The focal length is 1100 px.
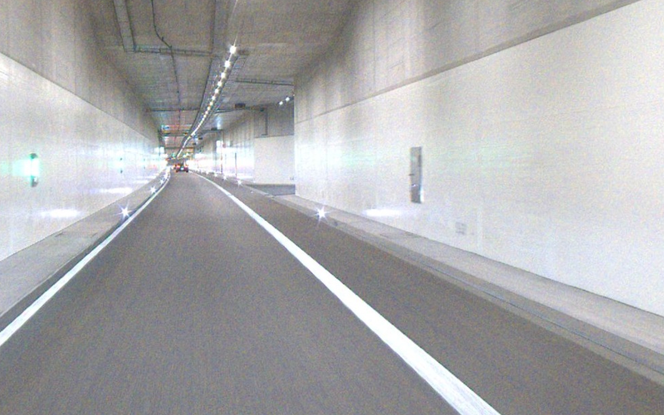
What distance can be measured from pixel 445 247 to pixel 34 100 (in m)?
7.71

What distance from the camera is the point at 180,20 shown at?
103ft

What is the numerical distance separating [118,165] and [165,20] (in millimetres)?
11913

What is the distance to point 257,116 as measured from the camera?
7623cm

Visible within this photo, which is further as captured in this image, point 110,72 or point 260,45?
point 110,72

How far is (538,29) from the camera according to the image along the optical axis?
14747mm

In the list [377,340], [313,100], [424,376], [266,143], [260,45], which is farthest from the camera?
[266,143]

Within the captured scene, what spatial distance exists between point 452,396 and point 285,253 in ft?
34.5

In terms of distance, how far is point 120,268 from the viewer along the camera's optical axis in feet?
50.4

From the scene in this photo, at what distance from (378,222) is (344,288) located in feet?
40.4

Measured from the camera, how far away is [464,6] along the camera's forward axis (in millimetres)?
18636

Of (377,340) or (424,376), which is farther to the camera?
(377,340)

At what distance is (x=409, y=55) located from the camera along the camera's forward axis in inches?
919

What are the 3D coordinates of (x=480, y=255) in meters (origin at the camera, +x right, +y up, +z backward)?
(2.25, -0.69, -17.05)

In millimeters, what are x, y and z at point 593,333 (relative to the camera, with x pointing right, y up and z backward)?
(2264, -1046, -9863)

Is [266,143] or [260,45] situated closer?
[260,45]

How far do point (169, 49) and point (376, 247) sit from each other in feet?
59.6

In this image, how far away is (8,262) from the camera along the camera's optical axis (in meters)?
15.9

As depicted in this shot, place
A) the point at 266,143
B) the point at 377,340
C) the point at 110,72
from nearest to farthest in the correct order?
the point at 377,340, the point at 110,72, the point at 266,143

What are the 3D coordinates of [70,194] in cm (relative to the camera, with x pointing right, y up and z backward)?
(-605, 26, -2490)

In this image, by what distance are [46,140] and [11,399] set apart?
14.7 meters

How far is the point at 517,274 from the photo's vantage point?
47.0 ft

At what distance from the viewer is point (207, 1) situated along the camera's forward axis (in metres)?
29.9
